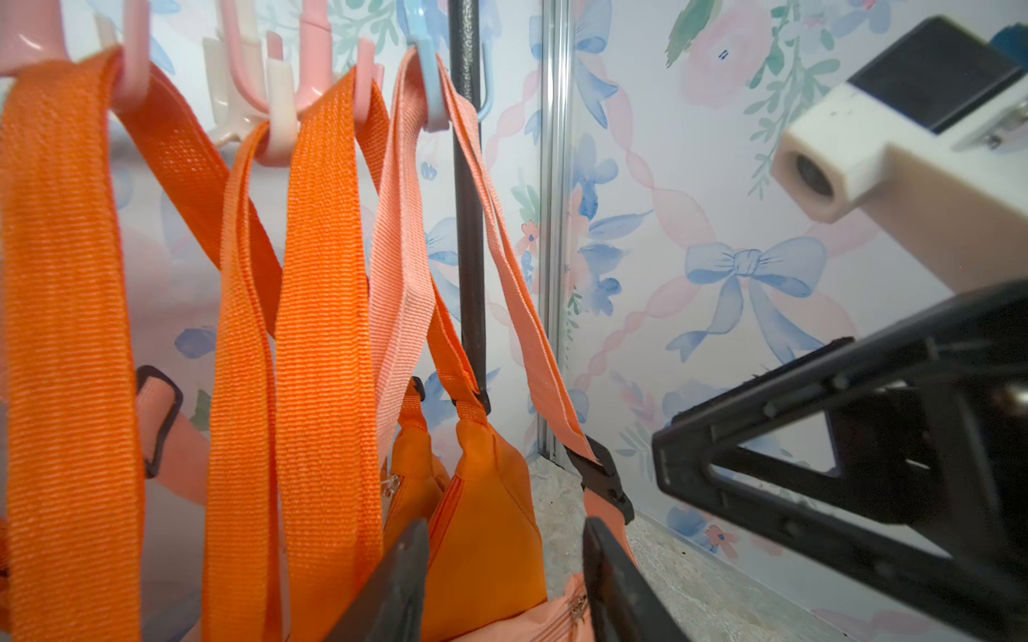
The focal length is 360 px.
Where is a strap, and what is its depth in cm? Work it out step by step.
Pixel: (326, 435)
Endpoints: (276, 359), (370, 354)
Size in pixels = √((370 − 276)² + (359 − 354)²) = 94 px
Actual size ≈ 2.9 cm
Distance from the camera = focal length × actual size / size in pixels = 360 × 2.9 / 94 = 11.1 cm
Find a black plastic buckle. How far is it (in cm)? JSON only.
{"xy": [601, 478], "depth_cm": 23.6}
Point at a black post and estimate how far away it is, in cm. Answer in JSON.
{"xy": [466, 50], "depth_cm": 18.5}
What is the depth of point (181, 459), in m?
0.17
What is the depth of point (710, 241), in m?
0.46
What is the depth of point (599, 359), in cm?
62.4
